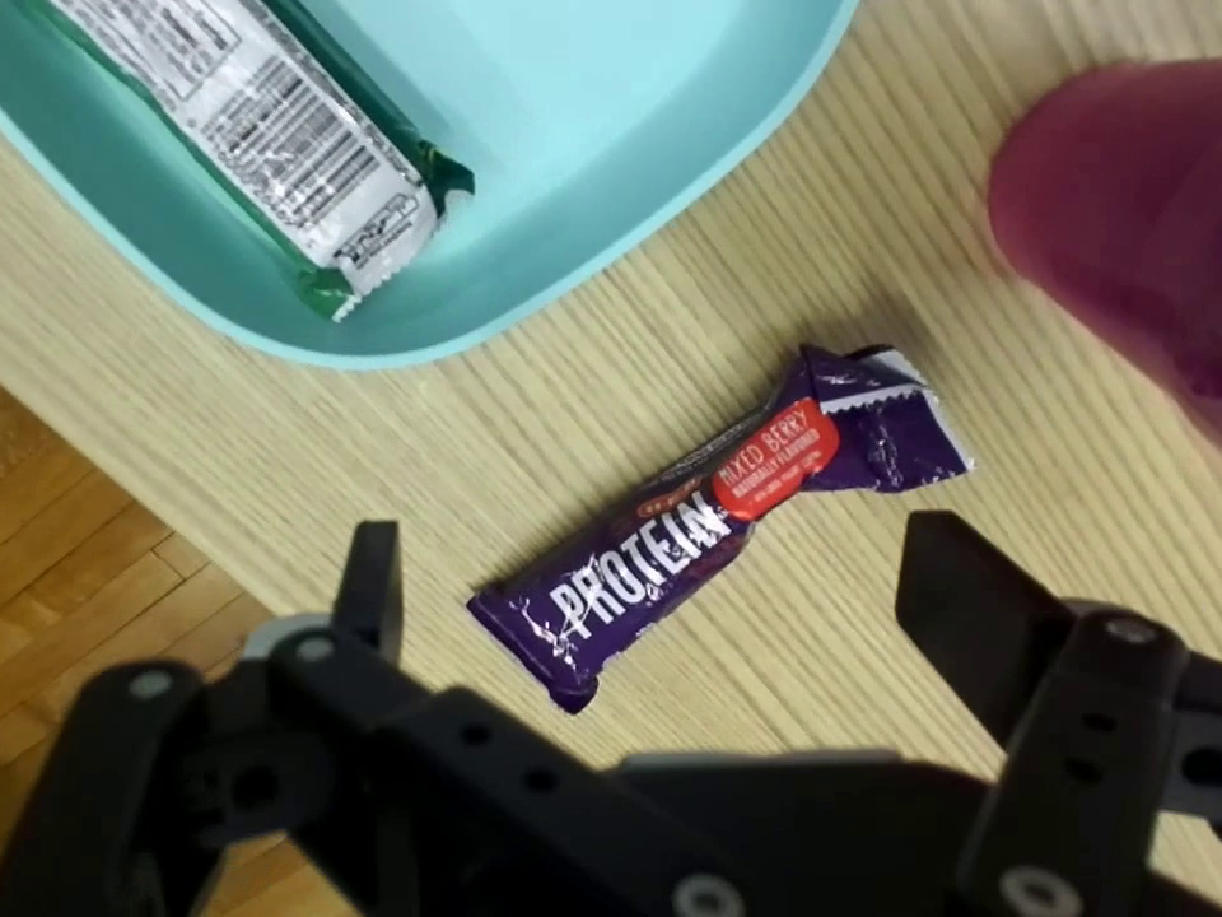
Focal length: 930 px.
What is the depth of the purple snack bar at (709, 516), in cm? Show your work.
Real size ≈ 14.0 cm
Edge pixels: (504, 644), (924, 384)
Size in the image = √((924 − 504)² + (644 − 384)²) = 494 px
Depth = focal length × real size ÷ size in the image = 930 × 14.0 ÷ 494 = 26.4 cm
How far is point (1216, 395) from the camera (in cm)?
16.1
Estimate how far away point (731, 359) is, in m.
0.263
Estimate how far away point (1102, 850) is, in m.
0.073
